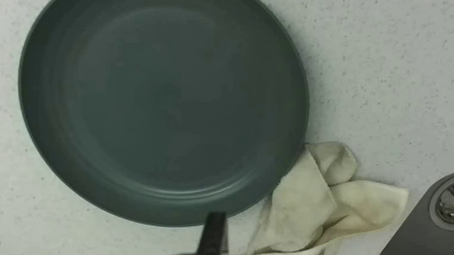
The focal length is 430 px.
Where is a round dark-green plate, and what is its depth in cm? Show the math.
Pixel: (163, 94)
Opposite edges: (29, 132), (296, 52)
Span in the image = √((296 - 29)² + (132 - 52)²) = 279 px
Real span ≈ 24.8 cm
Depth = focal length · real span / span in the image = 430 · 24.8 / 279 = 38.2 cm
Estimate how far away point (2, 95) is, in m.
0.403
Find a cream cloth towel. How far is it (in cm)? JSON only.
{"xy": [323, 207], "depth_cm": 42.6}
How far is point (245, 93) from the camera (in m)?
0.407
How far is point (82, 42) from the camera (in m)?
0.375
